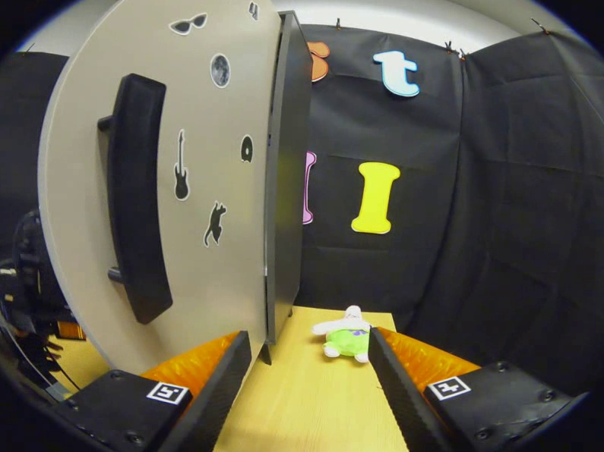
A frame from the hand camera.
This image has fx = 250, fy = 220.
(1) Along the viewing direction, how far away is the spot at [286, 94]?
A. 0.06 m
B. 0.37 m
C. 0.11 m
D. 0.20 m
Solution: B
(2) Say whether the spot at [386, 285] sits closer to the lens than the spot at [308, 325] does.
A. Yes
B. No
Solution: B
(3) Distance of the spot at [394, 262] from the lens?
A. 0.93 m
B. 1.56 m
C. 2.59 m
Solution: A
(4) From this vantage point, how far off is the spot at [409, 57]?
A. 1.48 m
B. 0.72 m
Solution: B
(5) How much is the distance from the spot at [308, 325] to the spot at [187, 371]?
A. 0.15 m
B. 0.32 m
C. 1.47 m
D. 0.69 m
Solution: D
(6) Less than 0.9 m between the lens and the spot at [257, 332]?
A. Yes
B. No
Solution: A
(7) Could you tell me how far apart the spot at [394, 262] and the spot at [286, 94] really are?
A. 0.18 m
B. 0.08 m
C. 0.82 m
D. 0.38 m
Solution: C
